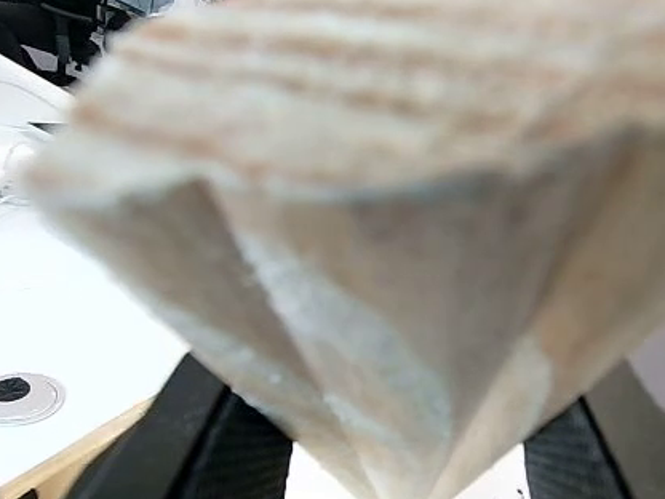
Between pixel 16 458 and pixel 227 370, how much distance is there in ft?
1.272

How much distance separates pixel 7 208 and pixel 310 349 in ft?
2.450

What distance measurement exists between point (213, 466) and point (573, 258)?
4.9cm

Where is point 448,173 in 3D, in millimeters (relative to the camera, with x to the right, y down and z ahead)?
(10, -7, 43)

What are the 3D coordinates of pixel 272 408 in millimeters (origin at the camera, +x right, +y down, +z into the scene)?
(-8, 22, 68)

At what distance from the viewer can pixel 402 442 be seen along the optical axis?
67 millimetres

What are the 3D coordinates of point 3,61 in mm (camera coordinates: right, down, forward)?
(-732, -417, 1253)

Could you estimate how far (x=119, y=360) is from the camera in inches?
18.90

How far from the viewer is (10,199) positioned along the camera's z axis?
70.6cm

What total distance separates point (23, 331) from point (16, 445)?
5.49 inches

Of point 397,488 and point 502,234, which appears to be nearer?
point 502,234

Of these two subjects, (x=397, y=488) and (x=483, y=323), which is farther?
(x=397, y=488)

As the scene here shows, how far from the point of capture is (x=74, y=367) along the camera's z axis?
18.05 inches

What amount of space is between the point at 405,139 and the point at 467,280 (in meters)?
0.015

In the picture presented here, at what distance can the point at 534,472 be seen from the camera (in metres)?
0.072

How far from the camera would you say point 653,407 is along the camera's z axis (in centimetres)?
5.6

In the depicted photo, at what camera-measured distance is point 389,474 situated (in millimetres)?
76

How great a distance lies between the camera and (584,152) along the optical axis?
0.041m

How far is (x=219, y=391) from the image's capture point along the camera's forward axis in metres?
0.067

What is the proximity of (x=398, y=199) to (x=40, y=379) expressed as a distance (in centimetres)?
47.3

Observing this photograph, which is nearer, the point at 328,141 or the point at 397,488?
the point at 328,141
